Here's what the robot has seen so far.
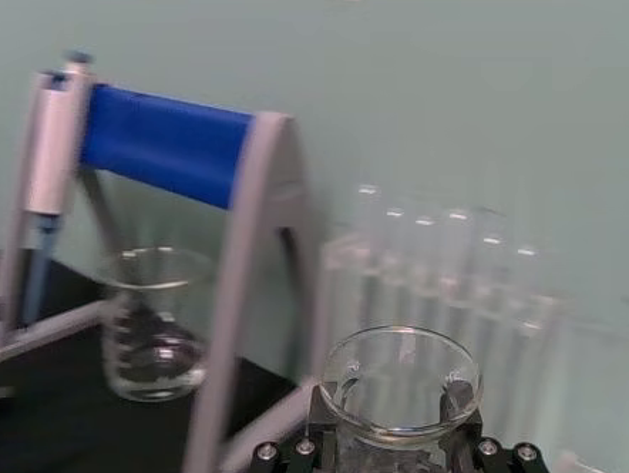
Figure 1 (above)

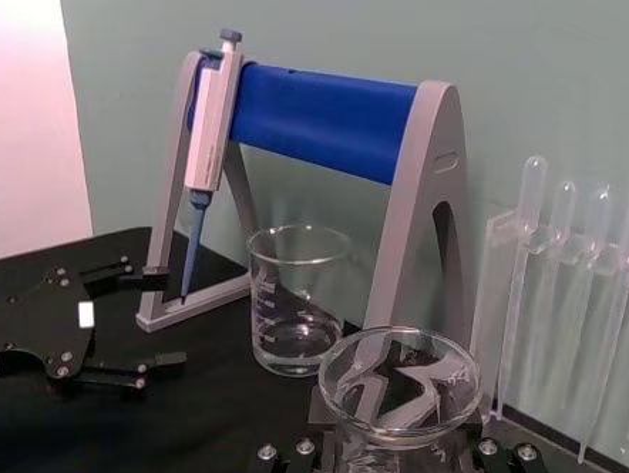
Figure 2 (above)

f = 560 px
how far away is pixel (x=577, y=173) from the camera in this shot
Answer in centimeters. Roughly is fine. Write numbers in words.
thirty-nine centimetres

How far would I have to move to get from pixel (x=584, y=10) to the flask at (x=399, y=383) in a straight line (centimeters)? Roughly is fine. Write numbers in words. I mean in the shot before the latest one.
twenty-seven centimetres

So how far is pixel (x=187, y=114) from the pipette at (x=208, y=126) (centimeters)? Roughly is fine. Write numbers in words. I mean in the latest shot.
six centimetres

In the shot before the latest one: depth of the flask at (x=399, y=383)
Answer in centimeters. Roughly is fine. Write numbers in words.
seventeen centimetres

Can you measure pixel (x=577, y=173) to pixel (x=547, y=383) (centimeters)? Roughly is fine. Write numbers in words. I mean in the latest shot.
eighteen centimetres

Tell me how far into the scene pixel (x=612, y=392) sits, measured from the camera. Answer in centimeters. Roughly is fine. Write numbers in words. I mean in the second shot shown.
forty centimetres

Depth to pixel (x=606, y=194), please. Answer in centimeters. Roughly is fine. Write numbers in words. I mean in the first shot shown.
thirty-three centimetres

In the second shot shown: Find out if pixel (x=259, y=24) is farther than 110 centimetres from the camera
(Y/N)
N

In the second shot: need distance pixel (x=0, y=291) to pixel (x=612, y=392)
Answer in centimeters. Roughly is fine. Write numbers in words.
sixty-three centimetres

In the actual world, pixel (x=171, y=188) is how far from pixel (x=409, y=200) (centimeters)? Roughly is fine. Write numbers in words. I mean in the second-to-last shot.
eighteen centimetres

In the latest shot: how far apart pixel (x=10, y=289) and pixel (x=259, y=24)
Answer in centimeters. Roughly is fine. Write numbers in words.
forty-one centimetres

